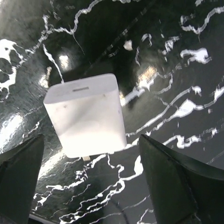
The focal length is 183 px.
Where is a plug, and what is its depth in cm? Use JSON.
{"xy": [87, 117], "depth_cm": 13.1}
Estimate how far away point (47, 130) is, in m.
0.180
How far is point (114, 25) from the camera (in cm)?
12.6
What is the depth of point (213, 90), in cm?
15.4
